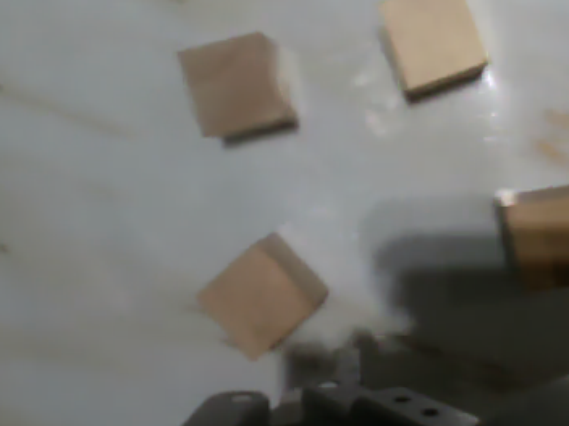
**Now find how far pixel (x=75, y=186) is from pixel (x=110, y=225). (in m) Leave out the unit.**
0.020

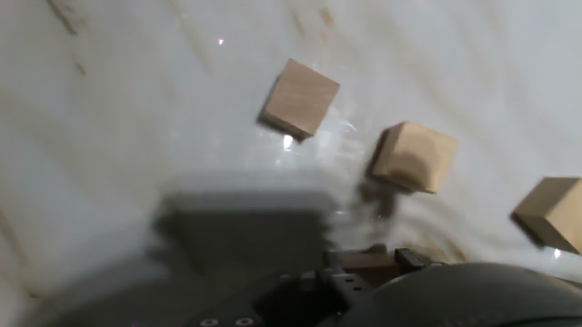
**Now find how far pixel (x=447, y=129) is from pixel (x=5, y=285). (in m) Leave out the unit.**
0.260

